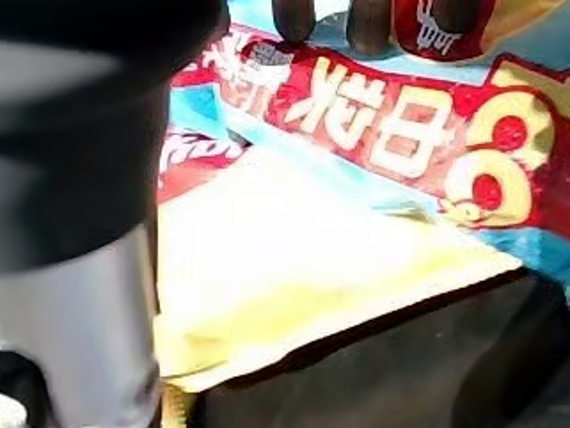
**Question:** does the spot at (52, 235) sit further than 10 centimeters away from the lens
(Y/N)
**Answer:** N

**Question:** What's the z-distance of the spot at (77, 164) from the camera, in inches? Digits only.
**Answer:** 2.4

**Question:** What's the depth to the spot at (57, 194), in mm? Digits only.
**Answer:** 61

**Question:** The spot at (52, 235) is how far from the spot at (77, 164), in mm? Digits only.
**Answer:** 10

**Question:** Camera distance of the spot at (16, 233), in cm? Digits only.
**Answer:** 6.2

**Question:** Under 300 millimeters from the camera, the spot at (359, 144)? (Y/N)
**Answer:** Y

